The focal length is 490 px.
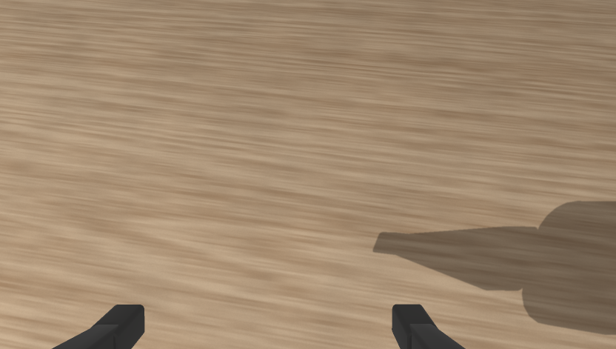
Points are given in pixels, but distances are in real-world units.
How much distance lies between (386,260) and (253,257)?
3.23 inches

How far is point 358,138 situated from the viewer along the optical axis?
0.360 metres

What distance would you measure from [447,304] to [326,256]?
7.6 cm

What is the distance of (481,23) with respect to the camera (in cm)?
43.5

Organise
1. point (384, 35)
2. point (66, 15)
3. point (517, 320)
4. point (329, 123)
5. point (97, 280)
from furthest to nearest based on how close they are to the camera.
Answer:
1. point (66, 15)
2. point (384, 35)
3. point (329, 123)
4. point (97, 280)
5. point (517, 320)

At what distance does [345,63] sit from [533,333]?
9.73 inches

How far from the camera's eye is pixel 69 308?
0.290 metres

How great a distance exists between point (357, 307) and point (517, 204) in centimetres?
12.8

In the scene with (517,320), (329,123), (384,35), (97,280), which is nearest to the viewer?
(517,320)

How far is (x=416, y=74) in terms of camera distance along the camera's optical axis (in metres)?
0.399

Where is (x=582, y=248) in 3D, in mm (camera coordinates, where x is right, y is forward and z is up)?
(167, 299, -45)

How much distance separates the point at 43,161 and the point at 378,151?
0.245m

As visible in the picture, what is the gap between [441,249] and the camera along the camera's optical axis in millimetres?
303

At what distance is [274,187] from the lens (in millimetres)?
336

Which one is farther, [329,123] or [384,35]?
[384,35]

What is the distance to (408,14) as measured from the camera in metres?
0.448

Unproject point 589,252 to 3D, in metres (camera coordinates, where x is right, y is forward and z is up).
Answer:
(0.171, 0.297, -0.047)

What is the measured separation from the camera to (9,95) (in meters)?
0.405

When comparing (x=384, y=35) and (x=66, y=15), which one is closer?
(x=384, y=35)

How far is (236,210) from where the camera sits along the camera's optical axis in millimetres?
326

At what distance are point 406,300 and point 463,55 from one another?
0.740ft

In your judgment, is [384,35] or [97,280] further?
[384,35]

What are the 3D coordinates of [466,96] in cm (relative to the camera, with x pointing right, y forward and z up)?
(12.3, 38.1, 6.0)
